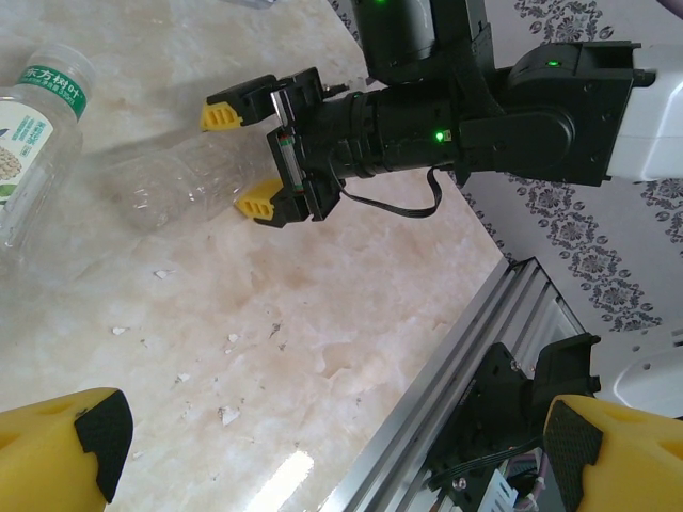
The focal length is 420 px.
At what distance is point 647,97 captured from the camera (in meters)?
0.20

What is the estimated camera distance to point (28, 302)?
10.20 inches

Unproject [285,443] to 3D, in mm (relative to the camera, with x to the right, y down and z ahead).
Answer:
(-38, 141, 321)

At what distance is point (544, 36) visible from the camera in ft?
1.76

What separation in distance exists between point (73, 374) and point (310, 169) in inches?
8.03

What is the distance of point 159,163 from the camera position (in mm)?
349

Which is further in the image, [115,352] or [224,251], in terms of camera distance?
[224,251]

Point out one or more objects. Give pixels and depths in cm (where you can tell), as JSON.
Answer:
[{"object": "green-label bottle", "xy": [30, 132], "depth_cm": 24.1}, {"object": "clear bottle", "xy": [171, 184]}]

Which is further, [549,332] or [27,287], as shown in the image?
[549,332]

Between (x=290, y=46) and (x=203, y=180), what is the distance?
9.85 inches

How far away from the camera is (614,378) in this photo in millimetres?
323

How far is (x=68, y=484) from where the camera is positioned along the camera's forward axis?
7.4cm

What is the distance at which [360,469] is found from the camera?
350 mm

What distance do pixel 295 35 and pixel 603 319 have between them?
24.20 inches

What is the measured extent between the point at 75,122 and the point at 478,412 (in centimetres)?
43.7

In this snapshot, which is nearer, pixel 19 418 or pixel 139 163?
pixel 19 418

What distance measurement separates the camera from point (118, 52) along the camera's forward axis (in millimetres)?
366

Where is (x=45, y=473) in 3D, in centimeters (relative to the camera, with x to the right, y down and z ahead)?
(-4.7, 3.5, 6.8)
